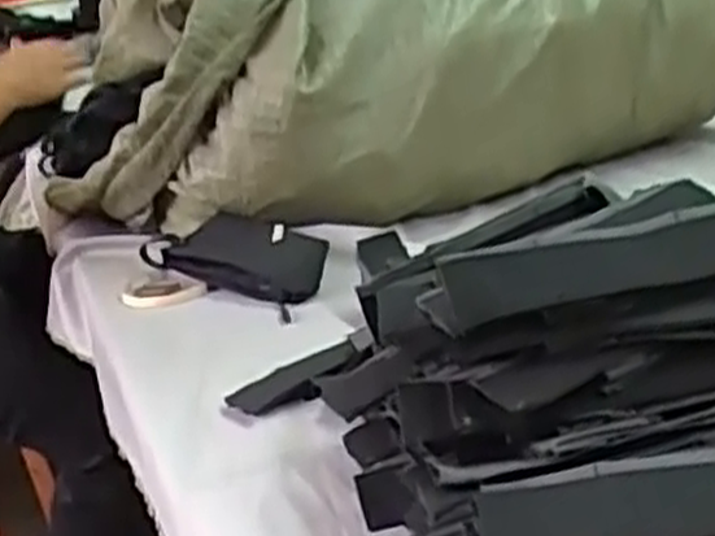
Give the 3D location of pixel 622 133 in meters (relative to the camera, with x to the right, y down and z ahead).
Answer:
(0.348, -0.177, 1.353)

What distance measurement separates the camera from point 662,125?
4.478 feet

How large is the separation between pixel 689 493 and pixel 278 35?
80.8 centimetres

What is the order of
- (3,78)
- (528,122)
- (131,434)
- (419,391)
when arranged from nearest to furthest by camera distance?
(419,391) → (131,434) → (528,122) → (3,78)

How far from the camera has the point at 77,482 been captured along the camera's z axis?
1301 millimetres

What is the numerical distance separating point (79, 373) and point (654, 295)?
86.6cm

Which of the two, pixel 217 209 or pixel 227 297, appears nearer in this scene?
pixel 227 297

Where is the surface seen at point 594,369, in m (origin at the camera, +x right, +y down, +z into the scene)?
(0.116, 0.049, 0.506)

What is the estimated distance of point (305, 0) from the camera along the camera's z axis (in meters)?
1.21

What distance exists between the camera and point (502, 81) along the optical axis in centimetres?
120.7

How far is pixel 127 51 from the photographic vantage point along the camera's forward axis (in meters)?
1.89

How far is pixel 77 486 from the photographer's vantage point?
130.6 cm

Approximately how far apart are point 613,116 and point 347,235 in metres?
0.45

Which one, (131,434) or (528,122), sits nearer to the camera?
(131,434)

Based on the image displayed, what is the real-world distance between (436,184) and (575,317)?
0.72 m

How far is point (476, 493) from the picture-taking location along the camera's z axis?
48.1 centimetres

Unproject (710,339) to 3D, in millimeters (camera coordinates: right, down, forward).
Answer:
(174, 35, 511)

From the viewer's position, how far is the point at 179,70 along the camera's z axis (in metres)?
1.16

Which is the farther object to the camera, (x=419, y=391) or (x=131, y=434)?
(x=131, y=434)

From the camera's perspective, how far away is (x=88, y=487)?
1.28 m

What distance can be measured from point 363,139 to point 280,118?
0.304ft

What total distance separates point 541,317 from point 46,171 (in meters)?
1.38

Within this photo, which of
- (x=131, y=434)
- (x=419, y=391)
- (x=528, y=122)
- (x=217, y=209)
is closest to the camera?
(x=419, y=391)
